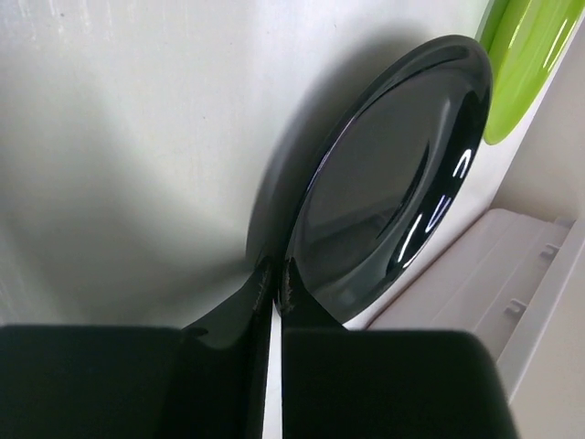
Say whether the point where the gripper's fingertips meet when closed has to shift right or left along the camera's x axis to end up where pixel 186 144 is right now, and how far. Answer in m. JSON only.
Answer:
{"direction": "left", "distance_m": 0.022}

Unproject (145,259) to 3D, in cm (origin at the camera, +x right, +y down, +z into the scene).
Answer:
(-4.2, 1.0, 10.3)

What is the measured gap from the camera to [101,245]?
0.091m

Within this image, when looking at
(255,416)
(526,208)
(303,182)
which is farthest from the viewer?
(526,208)

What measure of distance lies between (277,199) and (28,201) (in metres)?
0.079

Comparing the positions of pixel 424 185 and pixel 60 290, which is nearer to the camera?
pixel 60 290

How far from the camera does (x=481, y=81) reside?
0.568 ft

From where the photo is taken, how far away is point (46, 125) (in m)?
0.070

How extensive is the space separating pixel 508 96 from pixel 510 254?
0.672ft

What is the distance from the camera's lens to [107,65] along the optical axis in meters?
0.073

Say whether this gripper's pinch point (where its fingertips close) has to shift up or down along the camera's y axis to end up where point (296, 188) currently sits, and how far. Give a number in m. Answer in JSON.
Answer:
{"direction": "up", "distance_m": 0.030}

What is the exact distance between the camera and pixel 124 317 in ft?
0.351

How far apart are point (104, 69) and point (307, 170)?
0.271 ft

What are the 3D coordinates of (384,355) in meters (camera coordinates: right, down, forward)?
(0.008, 0.012, 0.033)

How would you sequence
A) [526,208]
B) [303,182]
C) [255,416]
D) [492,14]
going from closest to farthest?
[255,416]
[303,182]
[492,14]
[526,208]

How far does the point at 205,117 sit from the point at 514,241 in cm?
42.2

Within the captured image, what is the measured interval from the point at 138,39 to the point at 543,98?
52.3 centimetres

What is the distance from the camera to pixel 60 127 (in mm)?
72

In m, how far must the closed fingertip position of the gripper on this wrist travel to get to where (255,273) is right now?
0.028

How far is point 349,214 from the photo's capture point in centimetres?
17.1

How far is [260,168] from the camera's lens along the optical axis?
12.1cm

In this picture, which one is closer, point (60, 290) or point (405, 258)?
point (60, 290)

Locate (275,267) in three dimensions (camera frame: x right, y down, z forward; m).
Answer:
(-0.006, 0.017, 0.136)

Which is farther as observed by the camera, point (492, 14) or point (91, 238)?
point (492, 14)

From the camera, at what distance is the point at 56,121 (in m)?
0.071

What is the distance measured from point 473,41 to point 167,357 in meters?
0.169

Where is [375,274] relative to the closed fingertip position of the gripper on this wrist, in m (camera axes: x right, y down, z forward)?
(0.056, 0.015, 0.067)
